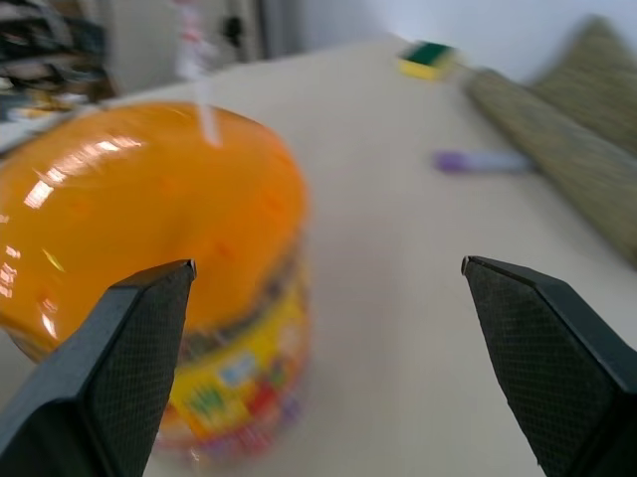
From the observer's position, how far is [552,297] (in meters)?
0.070

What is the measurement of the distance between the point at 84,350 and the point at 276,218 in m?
0.088

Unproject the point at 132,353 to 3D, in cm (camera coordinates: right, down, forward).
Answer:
(-3.1, 2.0, 6.7)

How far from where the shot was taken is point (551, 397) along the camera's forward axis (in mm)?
67

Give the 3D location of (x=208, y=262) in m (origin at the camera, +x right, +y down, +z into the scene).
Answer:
(-0.034, 0.008, 0.130)

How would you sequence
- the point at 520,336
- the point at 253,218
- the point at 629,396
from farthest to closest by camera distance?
the point at 253,218 → the point at 520,336 → the point at 629,396

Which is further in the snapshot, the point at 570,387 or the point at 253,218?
the point at 253,218

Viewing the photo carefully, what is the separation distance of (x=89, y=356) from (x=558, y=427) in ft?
0.255

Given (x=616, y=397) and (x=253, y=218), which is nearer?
(x=616, y=397)

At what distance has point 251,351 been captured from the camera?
0.166 m

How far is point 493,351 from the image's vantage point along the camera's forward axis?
0.089m

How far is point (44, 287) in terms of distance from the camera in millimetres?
123

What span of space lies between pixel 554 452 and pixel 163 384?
0.074 m

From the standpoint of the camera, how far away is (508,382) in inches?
3.21

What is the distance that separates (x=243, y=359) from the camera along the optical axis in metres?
0.167

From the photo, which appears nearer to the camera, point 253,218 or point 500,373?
point 500,373

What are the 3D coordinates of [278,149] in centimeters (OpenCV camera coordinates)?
(-1.4, -3.7, 16.2)

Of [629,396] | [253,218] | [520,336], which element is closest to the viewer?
[629,396]

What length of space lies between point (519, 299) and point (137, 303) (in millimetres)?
74

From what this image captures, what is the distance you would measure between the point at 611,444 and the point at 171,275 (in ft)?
0.277

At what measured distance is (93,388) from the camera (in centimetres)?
5.6

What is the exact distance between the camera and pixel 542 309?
7.0 cm

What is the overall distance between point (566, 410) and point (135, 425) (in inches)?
2.86
